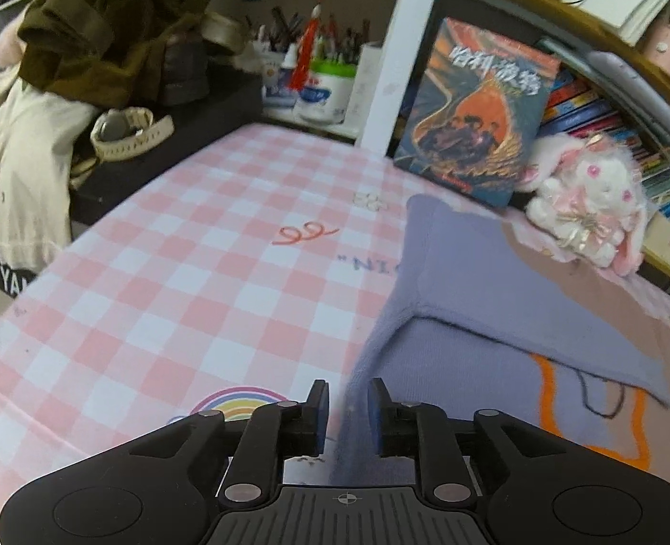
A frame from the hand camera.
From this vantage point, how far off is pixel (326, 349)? 21.6 centimeters
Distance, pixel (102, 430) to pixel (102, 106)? 34.4 centimeters
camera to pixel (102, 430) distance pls 14.1 centimeters
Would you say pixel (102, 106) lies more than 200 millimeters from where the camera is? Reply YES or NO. YES
